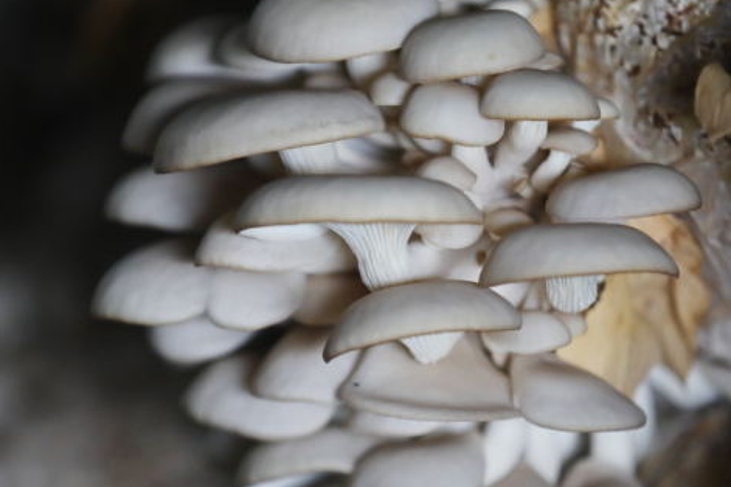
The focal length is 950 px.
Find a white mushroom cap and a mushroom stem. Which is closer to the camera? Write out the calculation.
White mushroom cap: at (356, 202), depth ≈ 23.2 cm
Mushroom stem: at (379, 252), depth ≈ 27.0 cm
Comparison: 23.2 < 27.0
Closer to the camera: white mushroom cap
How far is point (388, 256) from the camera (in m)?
0.272
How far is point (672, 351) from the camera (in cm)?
33.9
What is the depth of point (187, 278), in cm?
30.6
